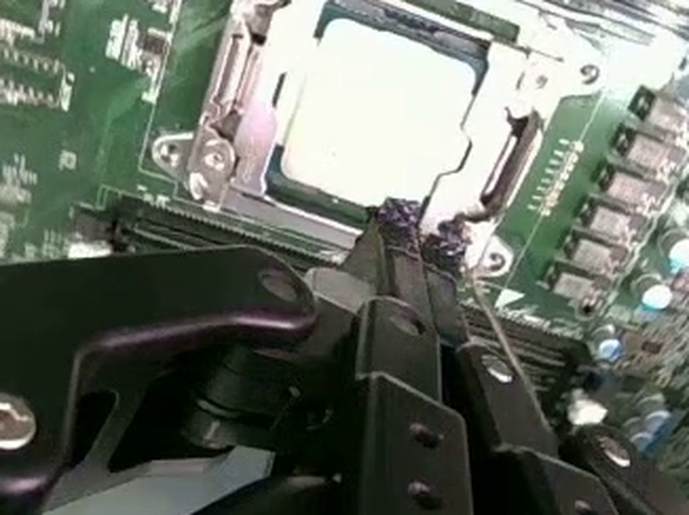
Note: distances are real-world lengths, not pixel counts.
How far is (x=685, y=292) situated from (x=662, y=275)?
0.40 inches

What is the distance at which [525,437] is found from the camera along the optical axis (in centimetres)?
10.6

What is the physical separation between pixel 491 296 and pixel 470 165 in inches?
1.72

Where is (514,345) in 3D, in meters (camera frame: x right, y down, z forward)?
(0.050, 0.026, 0.246)

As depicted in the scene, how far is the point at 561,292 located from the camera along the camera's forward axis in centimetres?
23.4

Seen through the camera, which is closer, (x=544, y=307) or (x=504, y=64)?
(x=504, y=64)

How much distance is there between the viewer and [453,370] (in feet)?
0.395

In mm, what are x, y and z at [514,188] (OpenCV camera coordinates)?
(44, -17, 219)

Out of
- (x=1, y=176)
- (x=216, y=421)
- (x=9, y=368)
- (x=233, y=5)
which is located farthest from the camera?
(x=1, y=176)

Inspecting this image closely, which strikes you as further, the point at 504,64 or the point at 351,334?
the point at 504,64

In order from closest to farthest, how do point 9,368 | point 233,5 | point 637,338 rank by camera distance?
point 9,368 < point 233,5 < point 637,338

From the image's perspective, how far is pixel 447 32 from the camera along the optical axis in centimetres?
20.7

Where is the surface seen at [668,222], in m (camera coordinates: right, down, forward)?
(0.088, -0.009, 0.231)

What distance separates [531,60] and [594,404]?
0.328 ft

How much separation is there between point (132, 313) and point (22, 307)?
0.039 feet

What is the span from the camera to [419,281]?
139 mm

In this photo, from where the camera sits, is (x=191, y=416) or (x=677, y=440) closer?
(x=191, y=416)

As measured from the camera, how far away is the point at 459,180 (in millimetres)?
219

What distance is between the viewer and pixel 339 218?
228mm

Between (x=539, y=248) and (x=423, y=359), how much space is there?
0.132 m

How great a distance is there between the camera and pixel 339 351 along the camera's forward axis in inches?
4.46

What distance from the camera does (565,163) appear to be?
22.3 cm

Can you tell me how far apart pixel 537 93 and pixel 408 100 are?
0.033 m
